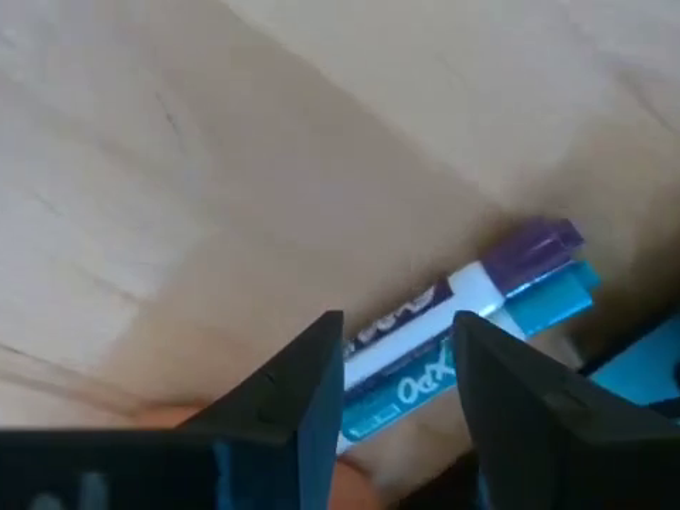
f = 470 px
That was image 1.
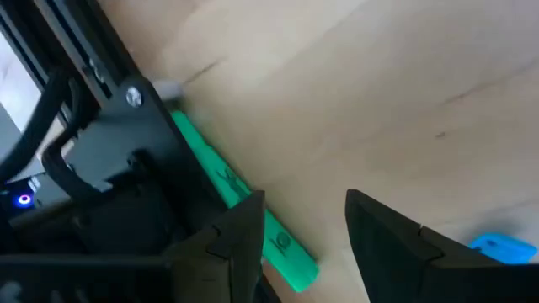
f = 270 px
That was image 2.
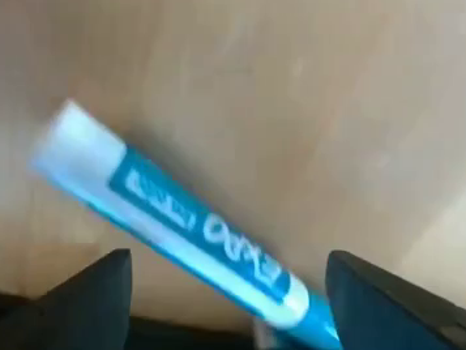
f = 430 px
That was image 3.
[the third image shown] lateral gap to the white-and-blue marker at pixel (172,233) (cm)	1.5 to the left
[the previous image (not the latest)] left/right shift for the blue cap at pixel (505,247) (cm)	7.6 to the right
